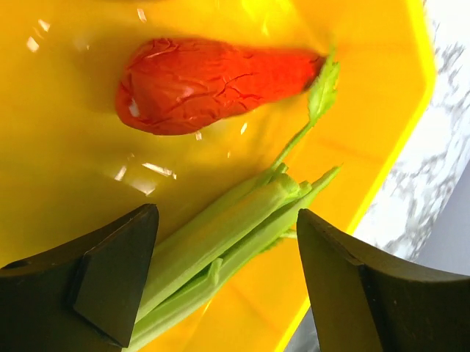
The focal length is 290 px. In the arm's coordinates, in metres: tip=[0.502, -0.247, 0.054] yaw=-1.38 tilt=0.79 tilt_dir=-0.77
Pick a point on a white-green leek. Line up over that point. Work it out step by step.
White-green leek: pixel (228, 231)
Spot straight below the gripper: (224, 215)
Error right in the picture ≈ -0.004 m
Error up in the picture ≈ -0.003 m
Picture right, in the arm's axes = (cos(yaw), sin(yaw)) = (cos(-1.38), sin(-1.38)) = (0.190, -0.982)
Picture up, in the arm's axes = (-sin(yaw), cos(yaw)) = (0.982, 0.190)
Move = error right × picture right + error up × picture up = -0.004 × (0.190, -0.982) + (-0.003) × (0.982, 0.190) = (-0.004, 0.003) m
Target = tip + move = (0.502, -0.247) + (-0.004, 0.003) = (0.498, -0.244) m
Length of the move = √((-0.004)² + 0.003²) = 0.005 m
Lined up already (within 0.02 m)? 0.005 < 0.02, so yes
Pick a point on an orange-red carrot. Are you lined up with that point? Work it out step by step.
Orange-red carrot: pixel (214, 84)
Spot straight below the gripper: (224, 215)
Error right in the picture ≈ -0.008 m
Error up in the picture ≈ 0.067 m
Picture right, in the arm's axes = (cos(yaw), sin(yaw)) = (cos(-1.38), sin(-1.38)) = (0.190, -0.982)
Picture up, in the arm's axes = (-sin(yaw), cos(yaw)) = (0.982, 0.190)
Move = error right × picture right + error up × picture up = -0.008 × (0.190, -0.982) + 0.067 × (0.982, 0.190) = (0.064, 0.021) m
Target = tip + move = (0.502, -0.247) + (0.064, 0.021) = (0.566, -0.226) m
Length of the move = √(0.064² + 0.021²) = 0.067 m
Lined up (within 0.02 m)? 0.067 ≥ 0.02, so no
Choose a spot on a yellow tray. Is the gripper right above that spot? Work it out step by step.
Yellow tray: pixel (66, 147)
Spot straight below the gripper: (224, 215)
Error right in the picture ≈ -0.058 m
Error up in the picture ≈ 0.044 m
Picture right, in the arm's axes = (cos(yaw), sin(yaw)) = (cos(-1.38), sin(-1.38)) = (0.190, -0.982)
Picture up, in the arm's axes = (-sin(yaw), cos(yaw)) = (0.982, 0.190)
Move = error right × picture right + error up × picture up = -0.058 × (0.190, -0.982) + 0.044 × (0.982, 0.190) = (0.032, 0.065) m
Target = tip + move = (0.502, -0.247) + (0.032, 0.065) = (0.534, -0.182) m
Length of the move = √(0.032² + 0.065²) = 0.072 m
Lined up (within 0.02 m)? 0.072 ≥ 0.02, so no
